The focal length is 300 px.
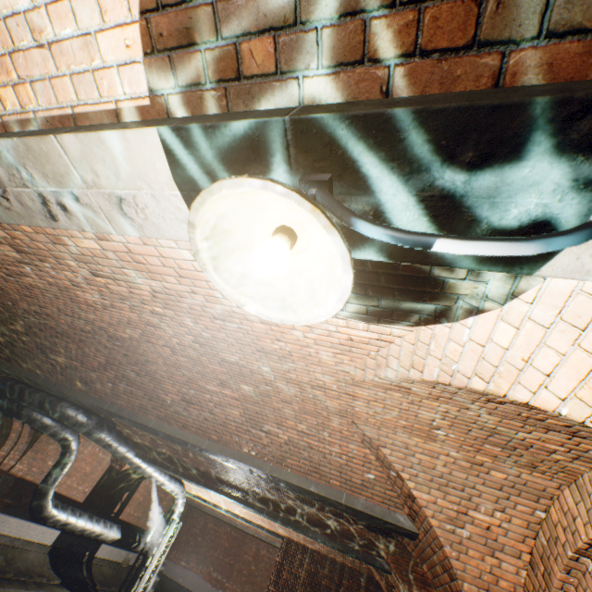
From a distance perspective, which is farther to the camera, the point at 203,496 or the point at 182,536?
the point at 182,536

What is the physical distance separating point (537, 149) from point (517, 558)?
427cm

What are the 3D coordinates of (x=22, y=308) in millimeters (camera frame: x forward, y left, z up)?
(5113, 4722, -216)

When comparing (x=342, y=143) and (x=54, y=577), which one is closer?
(x=342, y=143)

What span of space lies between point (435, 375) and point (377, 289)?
0.82 metres

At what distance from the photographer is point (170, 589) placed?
1850cm

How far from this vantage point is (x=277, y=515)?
8.52m

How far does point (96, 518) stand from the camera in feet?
38.2

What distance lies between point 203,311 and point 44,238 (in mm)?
1483

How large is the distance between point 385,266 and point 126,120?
4.72 ft

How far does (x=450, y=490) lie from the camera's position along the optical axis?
10.8 feet

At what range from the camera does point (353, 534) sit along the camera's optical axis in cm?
740

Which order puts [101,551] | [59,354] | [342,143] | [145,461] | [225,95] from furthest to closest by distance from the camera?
[101,551] → [145,461] → [59,354] → [225,95] → [342,143]

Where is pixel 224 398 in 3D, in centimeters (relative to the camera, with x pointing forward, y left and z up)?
(439, 106, -152)

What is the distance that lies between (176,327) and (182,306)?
0.67m

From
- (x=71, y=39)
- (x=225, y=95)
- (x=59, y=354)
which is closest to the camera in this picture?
(x=225, y=95)

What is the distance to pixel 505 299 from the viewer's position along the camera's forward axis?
1332 millimetres

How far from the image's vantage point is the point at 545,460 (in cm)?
265

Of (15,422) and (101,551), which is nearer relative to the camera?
(15,422)

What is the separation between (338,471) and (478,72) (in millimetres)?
4631

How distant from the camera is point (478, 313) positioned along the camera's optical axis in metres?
1.48

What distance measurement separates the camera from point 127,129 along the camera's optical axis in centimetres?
128

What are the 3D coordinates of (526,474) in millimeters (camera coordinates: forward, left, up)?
(2848, -2220, -1713)
